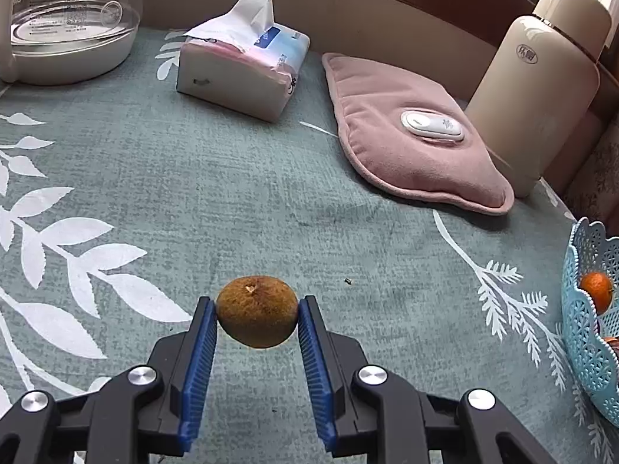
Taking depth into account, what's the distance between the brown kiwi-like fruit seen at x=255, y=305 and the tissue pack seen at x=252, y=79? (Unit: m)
About 0.205 m apart.
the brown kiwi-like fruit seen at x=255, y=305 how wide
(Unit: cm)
I'd say 2.6 cm.
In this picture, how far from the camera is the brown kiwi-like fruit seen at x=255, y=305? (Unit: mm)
112 mm, roughly.
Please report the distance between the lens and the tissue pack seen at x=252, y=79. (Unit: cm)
Depth: 26.8 cm.
